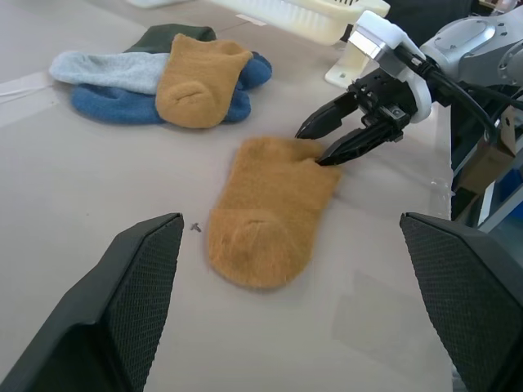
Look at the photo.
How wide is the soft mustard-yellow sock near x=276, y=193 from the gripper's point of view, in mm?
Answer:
74mm
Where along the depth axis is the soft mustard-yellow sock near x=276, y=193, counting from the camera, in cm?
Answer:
25cm
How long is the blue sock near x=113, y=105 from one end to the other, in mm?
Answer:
74mm
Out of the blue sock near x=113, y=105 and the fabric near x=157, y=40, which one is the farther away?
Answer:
the fabric
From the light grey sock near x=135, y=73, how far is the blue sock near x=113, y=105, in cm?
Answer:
6cm
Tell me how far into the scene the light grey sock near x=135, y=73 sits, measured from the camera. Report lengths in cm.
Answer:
32cm
